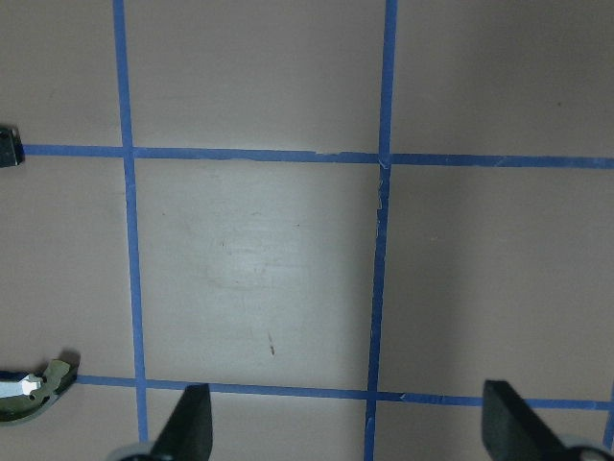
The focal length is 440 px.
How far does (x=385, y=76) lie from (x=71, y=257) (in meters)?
0.349

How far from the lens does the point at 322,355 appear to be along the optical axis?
0.451 meters

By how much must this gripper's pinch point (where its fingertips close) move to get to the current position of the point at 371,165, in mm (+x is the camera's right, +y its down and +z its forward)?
(45, -119, 249)

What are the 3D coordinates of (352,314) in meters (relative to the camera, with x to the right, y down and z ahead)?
(0.043, 0.081, 0.440)

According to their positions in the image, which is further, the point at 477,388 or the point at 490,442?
the point at 477,388

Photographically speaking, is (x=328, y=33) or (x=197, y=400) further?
(x=328, y=33)

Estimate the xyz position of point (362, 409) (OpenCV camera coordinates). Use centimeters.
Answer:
(5.4, 18.3, 46.0)

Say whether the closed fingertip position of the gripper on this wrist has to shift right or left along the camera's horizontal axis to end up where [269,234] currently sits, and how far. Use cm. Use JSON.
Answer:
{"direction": "left", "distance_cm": 5.1}

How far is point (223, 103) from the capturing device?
15.96 inches

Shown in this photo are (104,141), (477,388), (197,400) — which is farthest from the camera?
(477,388)

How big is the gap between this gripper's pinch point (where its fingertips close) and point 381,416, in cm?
33.5

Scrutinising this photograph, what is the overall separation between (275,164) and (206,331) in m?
0.184

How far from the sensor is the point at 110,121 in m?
0.414

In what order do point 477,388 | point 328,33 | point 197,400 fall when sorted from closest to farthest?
point 197,400 → point 328,33 → point 477,388

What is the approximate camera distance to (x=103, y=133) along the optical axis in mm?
417

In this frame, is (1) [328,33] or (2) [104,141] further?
(2) [104,141]

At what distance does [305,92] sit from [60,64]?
0.742 feet

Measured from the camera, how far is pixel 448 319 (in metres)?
0.435

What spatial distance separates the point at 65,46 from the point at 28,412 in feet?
1.172

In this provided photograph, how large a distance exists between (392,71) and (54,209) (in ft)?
1.139

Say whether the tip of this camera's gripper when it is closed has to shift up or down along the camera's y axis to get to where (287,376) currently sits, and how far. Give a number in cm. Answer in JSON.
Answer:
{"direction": "down", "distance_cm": 9.1}

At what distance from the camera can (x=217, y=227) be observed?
42.9 centimetres

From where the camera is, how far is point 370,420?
46.2cm

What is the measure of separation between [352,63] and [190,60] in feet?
0.476

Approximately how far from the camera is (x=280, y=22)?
1.274 feet

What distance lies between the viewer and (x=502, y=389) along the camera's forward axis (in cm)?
13.6

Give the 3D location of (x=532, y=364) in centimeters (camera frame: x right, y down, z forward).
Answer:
(22.1, 13.1, 43.9)
